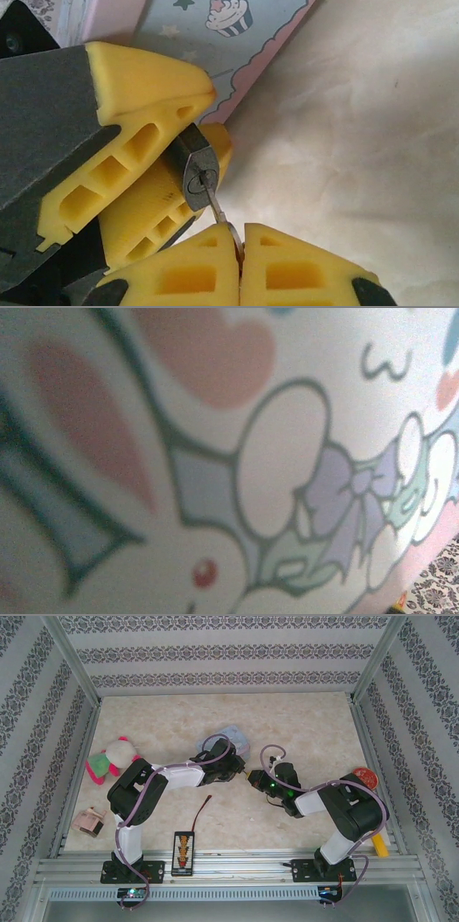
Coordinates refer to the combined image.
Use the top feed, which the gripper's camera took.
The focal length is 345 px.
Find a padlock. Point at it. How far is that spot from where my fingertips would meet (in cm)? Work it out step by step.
Where the fingertips would meet: pixel (237, 241), depth: about 9.3 cm
Padlock: pixel (195, 165), depth: about 11.5 cm
Forward = object depth - fingertip depth = 11.5 - 9.3 = 2.2 cm
Right of the fingertips: about -1.4 cm
Down from the fingertips: about -1.7 cm
Distance = sqrt(forward^2 + right^2 + down^2) = sqrt(2.2^2 + (-1.4)^2 + (-1.7)^2) = 3.1 cm
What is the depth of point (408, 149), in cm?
10.5
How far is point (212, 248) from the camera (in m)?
0.076
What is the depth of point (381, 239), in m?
0.108
